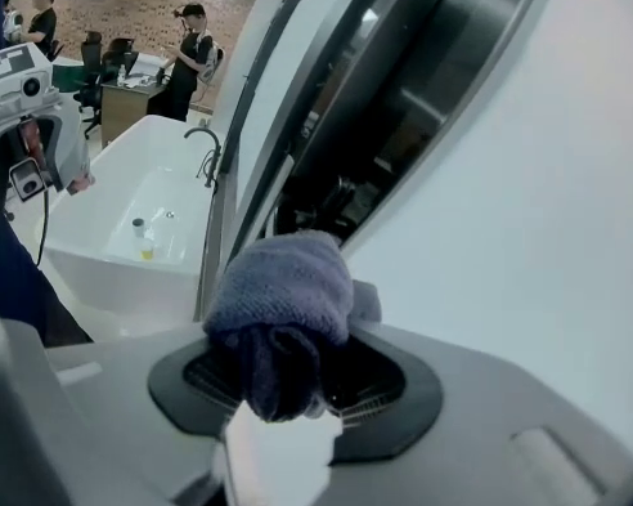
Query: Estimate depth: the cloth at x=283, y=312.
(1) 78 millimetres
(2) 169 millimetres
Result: (1) 78 millimetres
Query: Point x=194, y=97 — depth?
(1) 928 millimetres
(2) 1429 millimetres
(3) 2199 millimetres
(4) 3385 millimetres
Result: (2) 1429 millimetres
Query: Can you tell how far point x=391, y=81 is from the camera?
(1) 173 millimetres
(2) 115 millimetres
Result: (2) 115 millimetres
